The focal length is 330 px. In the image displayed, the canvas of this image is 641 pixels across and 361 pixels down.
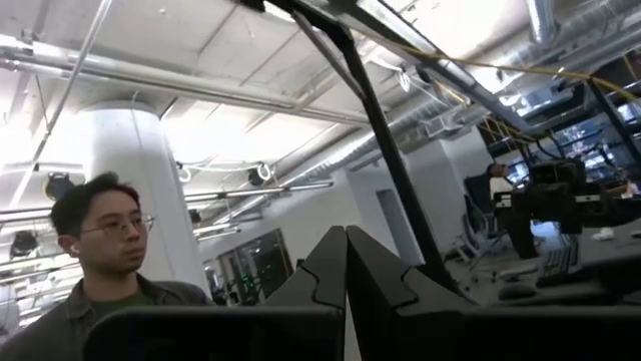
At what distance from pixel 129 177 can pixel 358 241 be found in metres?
2.905

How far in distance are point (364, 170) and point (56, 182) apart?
4.284 meters

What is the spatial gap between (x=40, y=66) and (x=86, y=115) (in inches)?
29.22

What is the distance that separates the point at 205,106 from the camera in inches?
129.34

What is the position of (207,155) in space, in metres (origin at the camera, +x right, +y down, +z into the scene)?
(-1.468, -0.357, 4.245)

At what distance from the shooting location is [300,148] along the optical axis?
521.0 cm

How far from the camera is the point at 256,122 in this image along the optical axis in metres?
3.955

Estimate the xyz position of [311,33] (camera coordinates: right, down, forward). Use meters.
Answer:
(-0.021, -0.368, 0.800)

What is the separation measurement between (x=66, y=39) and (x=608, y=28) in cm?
588.5

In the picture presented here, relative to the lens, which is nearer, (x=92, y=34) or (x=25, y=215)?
(x=92, y=34)

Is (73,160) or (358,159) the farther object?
(358,159)

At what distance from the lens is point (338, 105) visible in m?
4.151

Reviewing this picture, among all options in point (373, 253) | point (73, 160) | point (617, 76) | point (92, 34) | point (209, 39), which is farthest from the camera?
point (617, 76)

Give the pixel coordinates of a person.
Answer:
[110,262]

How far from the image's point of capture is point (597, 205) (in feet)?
1.805

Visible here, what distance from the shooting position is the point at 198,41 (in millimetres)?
2508

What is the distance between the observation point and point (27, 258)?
151.07 inches

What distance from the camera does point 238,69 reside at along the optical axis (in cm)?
296.0
